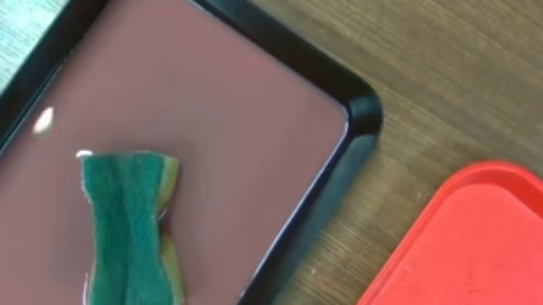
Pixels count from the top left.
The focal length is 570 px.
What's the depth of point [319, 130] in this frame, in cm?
It's 36.6 cm away.
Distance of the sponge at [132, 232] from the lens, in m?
Around 0.321 m.
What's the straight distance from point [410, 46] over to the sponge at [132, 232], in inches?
I'd say 8.5 in.
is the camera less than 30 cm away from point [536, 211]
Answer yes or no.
no
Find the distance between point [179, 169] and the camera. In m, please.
Its depth is about 0.348 m.
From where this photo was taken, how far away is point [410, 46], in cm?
That's 38.5 cm.
